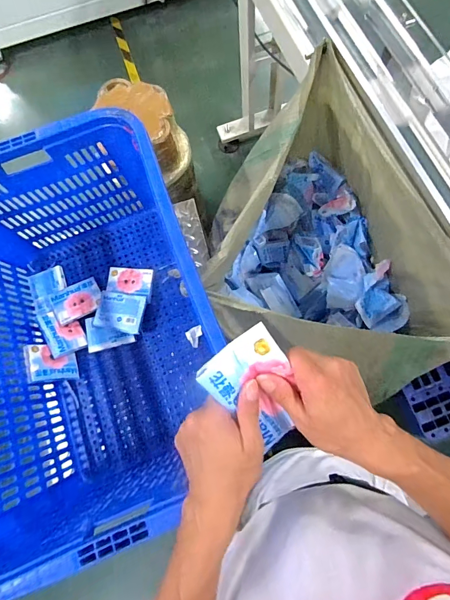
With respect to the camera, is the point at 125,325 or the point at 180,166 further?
the point at 180,166

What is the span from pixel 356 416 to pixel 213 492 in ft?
0.519

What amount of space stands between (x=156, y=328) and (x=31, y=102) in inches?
86.86

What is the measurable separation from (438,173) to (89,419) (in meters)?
1.011

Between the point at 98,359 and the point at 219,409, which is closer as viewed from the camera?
the point at 219,409

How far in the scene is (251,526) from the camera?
1.619 ft

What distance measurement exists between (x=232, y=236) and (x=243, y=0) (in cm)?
97.2

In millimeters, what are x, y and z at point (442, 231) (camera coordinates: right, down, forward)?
(352, -113, 567)

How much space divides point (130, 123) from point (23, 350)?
60.1 cm

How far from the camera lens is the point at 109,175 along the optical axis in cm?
90.5

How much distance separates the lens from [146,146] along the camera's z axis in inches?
27.21

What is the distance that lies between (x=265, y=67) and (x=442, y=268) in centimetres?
143.4

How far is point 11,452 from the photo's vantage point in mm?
798

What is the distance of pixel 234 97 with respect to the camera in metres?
2.352

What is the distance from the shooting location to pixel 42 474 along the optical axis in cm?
87.6

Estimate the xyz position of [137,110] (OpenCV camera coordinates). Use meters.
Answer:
(-0.252, -0.551, 1.006)

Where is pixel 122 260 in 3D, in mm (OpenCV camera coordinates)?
(-301, -123, 1087)

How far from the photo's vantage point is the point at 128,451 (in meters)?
0.987

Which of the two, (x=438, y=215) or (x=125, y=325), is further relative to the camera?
(x=125, y=325)

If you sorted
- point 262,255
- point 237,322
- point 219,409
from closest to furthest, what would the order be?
point 219,409, point 237,322, point 262,255

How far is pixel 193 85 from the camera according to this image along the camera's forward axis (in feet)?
8.110

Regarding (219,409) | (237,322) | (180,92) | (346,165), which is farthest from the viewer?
(180,92)

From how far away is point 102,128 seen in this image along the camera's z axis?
2.447 ft
